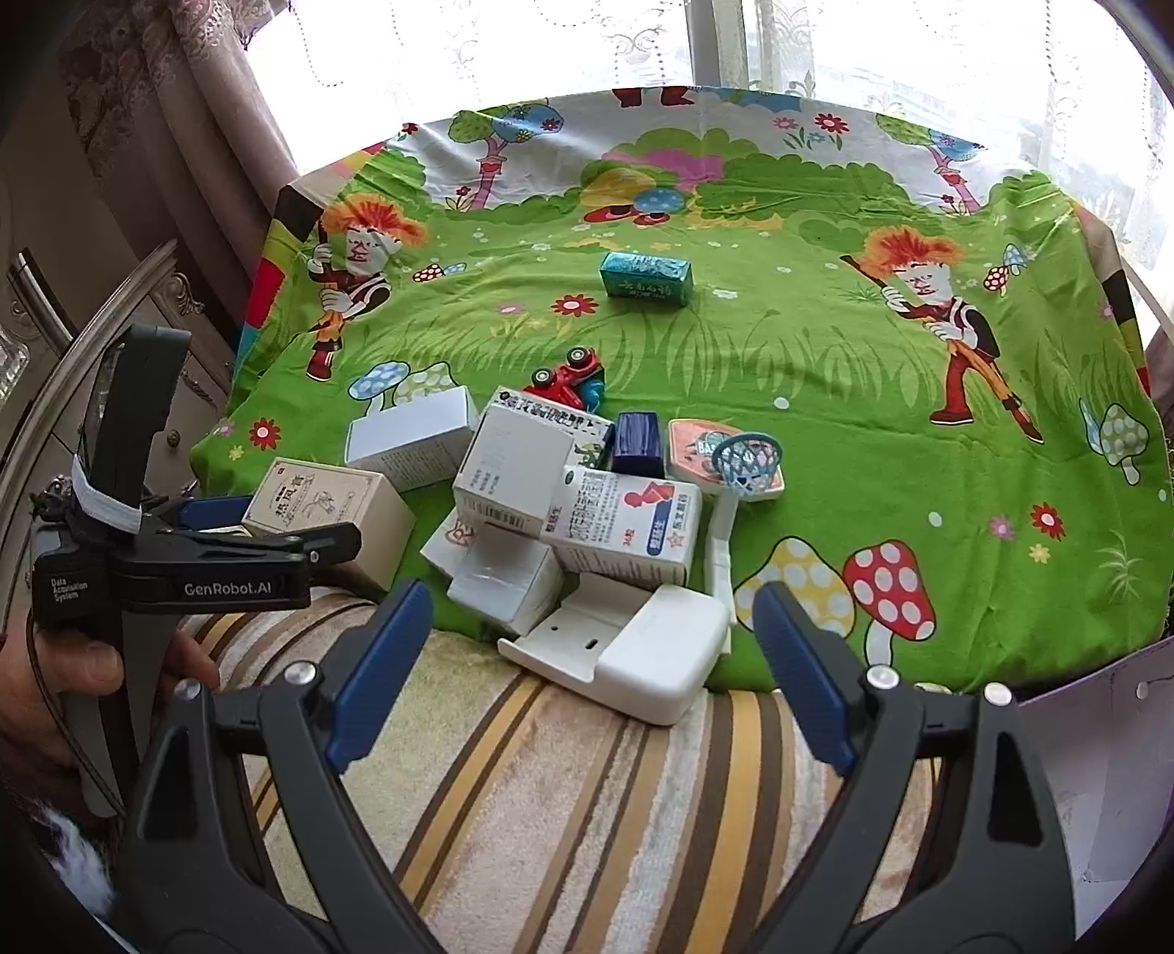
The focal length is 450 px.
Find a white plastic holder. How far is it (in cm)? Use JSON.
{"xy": [639, 654], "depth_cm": 15.2}
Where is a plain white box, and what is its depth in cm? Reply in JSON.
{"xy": [415, 437], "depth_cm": 24.6}
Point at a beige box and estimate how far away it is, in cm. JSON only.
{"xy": [323, 507], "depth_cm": 21.4}
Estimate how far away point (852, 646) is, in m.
0.18
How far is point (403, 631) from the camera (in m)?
0.09
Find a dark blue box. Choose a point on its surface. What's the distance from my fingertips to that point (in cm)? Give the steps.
Where the fingertips would meet: at (597, 581), depth ≈ 12.9 cm
Dark blue box: at (637, 441), depth ≈ 21.1 cm
Ahead = object depth - fingertip depth = 21.1 - 12.9 = 8.2 cm
Right of the fingertips ≈ 1.9 cm
Down from the fingertips ≈ -4.4 cm
Straight-line distance = √(ahead² + right² + down²) = √(8.2² + 1.9² + (-4.4)²) = 9.5 cm
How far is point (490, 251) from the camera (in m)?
0.46
